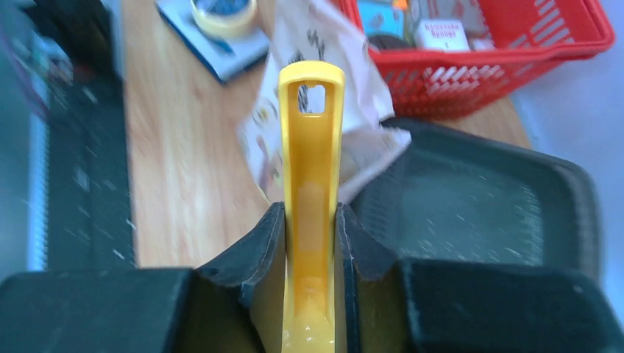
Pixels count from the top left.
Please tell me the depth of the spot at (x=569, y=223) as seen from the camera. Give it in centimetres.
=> The camera is 47 centimetres from the spot at (x=569, y=223).
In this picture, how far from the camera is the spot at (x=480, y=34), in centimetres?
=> Roughly 51 centimetres from the viewpoint.
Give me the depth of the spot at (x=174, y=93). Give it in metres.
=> I'd estimate 0.54 metres.
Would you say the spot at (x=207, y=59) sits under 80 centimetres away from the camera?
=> Yes
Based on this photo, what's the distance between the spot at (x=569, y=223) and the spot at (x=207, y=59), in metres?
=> About 0.63 metres apart.
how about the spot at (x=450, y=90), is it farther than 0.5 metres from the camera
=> No
